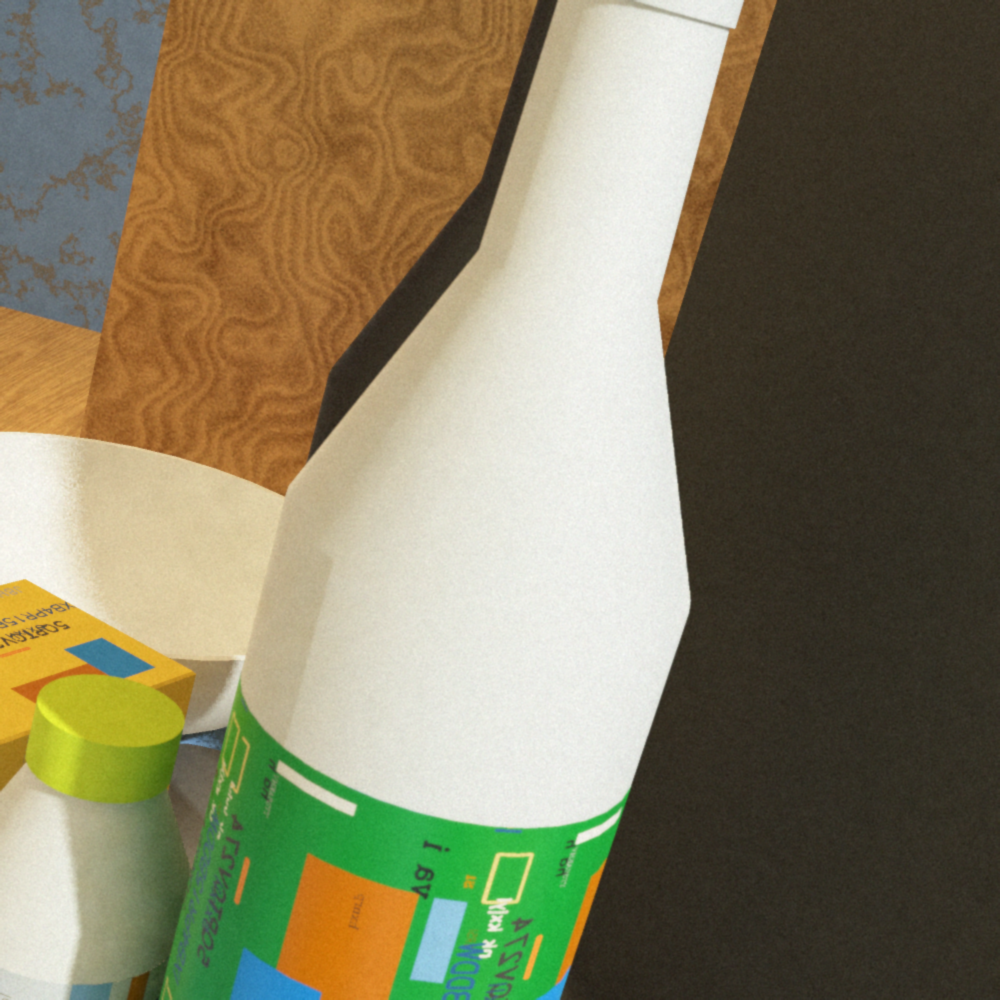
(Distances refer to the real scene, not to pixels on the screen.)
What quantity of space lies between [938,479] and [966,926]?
10.6cm

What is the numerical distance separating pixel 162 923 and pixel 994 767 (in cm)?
19.0

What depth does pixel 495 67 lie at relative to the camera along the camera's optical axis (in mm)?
896

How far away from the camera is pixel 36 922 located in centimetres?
33.6

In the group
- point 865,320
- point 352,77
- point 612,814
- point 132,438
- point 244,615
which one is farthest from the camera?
point 132,438

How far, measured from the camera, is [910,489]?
424 mm

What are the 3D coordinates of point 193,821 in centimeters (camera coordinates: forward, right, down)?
(55.0, -9.9, 10.4)

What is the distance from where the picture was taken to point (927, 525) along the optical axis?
1.371 feet

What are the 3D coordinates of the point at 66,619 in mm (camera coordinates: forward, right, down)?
(492, -125, 35)

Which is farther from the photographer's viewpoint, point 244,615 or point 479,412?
point 244,615

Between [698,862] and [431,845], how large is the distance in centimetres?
21.4

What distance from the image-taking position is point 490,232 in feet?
0.94

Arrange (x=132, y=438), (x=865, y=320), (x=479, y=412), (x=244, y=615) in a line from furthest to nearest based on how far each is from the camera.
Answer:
(x=132, y=438), (x=244, y=615), (x=865, y=320), (x=479, y=412)

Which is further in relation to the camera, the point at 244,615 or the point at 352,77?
the point at 352,77

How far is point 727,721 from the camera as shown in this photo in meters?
0.48

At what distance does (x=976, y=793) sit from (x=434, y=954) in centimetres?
16.0

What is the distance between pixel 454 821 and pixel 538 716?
2.3 centimetres

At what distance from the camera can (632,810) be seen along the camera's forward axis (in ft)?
1.69

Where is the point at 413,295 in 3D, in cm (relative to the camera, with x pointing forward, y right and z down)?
(37.1, -1.9, -4.5)

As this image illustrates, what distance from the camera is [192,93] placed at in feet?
3.01

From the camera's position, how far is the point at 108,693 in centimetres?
35.4

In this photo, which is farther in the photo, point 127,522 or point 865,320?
point 127,522

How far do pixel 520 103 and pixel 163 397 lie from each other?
25.09 inches
